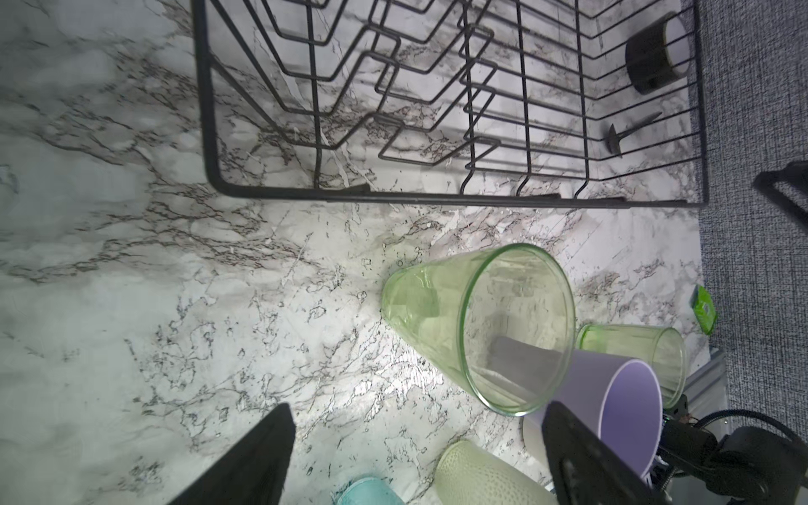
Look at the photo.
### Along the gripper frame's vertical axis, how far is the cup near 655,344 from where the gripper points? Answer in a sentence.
The gripper should go 12.3 cm down.

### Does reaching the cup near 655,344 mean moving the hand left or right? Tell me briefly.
From what I can see, right.

